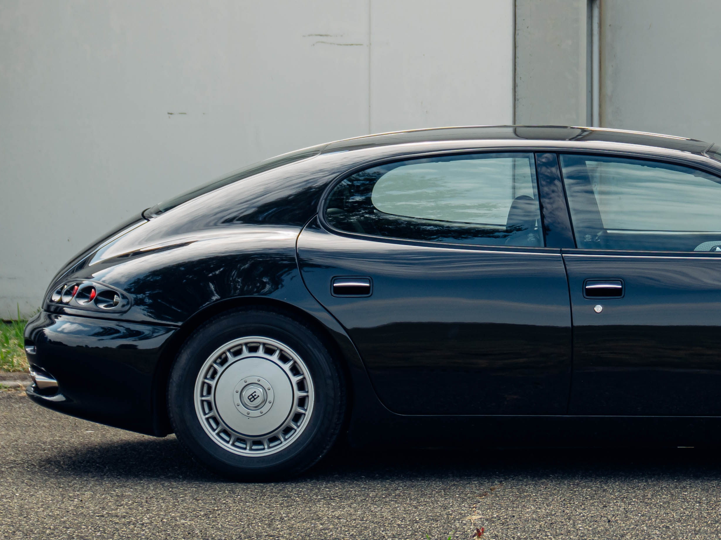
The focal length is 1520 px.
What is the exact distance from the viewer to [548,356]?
5817 mm

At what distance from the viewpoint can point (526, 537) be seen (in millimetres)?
5045

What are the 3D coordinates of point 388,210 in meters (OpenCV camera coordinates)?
(0.11, -0.24, 6.16)

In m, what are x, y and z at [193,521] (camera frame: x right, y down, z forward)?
(-0.55, 0.86, 5.53)

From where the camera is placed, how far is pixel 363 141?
6.50 m

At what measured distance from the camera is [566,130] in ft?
21.2

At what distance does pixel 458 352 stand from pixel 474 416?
0.26 metres

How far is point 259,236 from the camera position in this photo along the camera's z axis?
6177 millimetres

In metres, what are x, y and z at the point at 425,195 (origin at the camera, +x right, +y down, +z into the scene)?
(0.26, -0.30, 6.15)

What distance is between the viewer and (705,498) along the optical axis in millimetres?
5531

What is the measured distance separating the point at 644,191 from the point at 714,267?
442 millimetres

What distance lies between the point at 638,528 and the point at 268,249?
1.89 meters

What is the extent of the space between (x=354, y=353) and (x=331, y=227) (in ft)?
1.70

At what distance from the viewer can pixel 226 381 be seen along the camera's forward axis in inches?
243

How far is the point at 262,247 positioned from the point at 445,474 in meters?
1.16

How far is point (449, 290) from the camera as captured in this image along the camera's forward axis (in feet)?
19.4

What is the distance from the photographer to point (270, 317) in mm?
6107

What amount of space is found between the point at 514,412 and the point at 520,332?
320 mm
